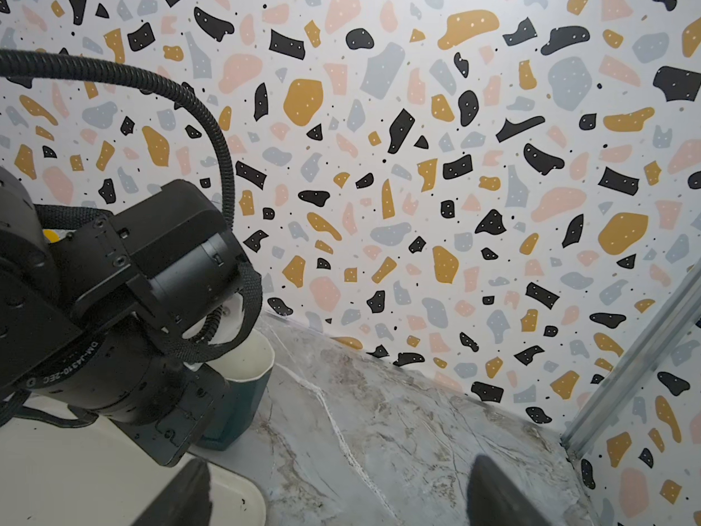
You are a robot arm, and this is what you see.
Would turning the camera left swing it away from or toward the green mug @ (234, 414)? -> Toward.
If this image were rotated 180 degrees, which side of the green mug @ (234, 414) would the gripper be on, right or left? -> Left.
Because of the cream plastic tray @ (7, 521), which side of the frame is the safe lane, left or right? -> Right.
